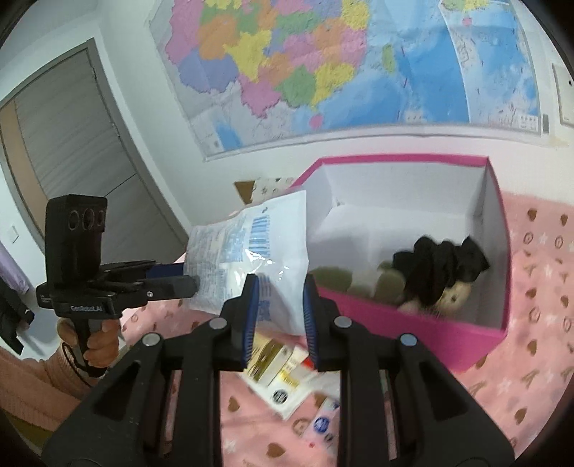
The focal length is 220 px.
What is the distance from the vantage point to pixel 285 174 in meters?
0.54

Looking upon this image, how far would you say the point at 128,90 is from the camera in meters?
0.87

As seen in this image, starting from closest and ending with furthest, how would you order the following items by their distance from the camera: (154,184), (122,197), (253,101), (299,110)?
1. (299,110)
2. (253,101)
3. (122,197)
4. (154,184)

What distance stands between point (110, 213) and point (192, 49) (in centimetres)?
111.8

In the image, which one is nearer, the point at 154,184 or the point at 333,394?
the point at 333,394

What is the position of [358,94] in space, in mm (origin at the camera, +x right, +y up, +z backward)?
(127, 209, -291)

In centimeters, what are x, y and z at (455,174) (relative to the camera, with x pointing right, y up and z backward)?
(24.8, 7.2, -23.0)

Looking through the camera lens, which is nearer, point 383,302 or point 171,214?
point 383,302

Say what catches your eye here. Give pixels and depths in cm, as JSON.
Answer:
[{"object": "pink box", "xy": [413, 323], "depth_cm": 11.9}, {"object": "yellow-and-white packet", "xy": [278, 374], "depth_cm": 20.4}]

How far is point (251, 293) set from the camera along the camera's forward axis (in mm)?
97

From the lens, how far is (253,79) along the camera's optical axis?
0.40m

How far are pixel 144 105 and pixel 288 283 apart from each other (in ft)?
3.85

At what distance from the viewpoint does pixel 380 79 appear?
0.25 metres

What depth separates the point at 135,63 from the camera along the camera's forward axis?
0.65m

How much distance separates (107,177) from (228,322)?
1.46 metres

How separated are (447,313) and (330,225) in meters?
0.26

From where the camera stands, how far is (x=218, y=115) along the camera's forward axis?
21.74 inches

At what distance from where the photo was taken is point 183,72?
0.52 metres
